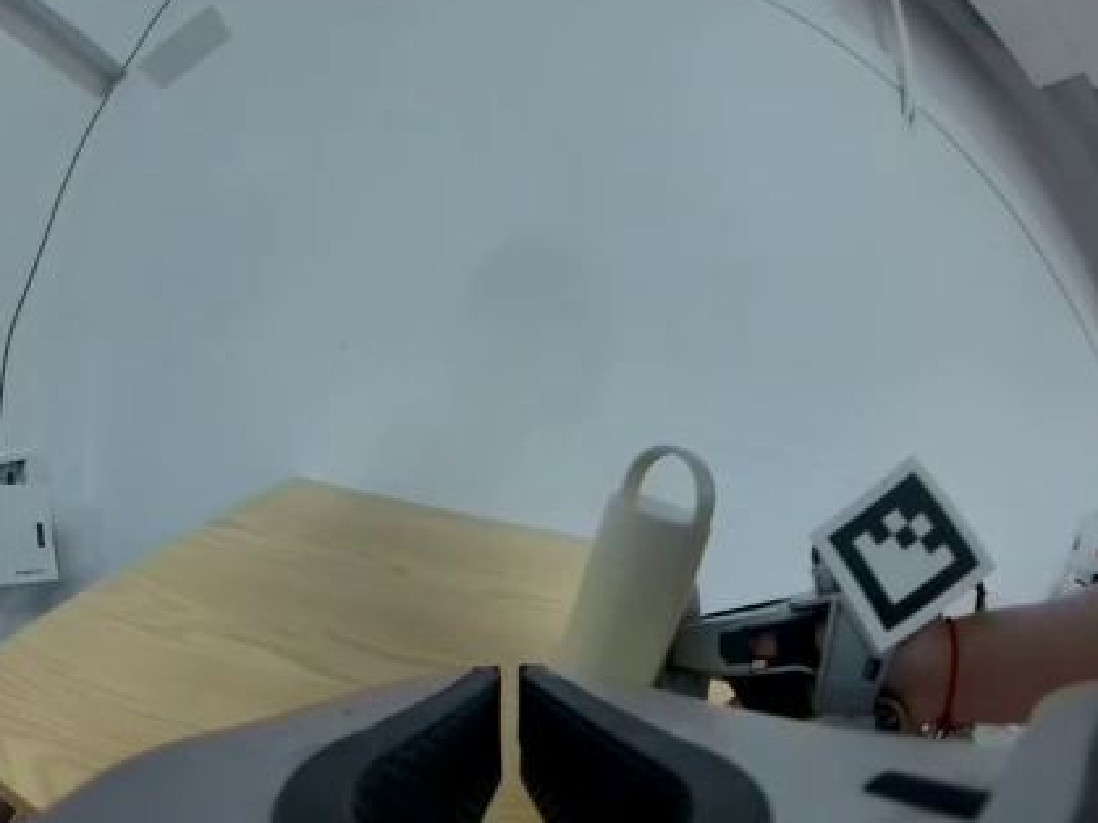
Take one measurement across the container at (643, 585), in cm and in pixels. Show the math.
Actual size ≈ 5.9 cm
Edges: (591, 548), (695, 592)
Size in pixels = √((695 - 591)² + (592 - 548)²) = 113 px
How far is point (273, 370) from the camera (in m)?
0.625
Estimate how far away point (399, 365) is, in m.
0.638
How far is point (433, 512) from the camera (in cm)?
65.8
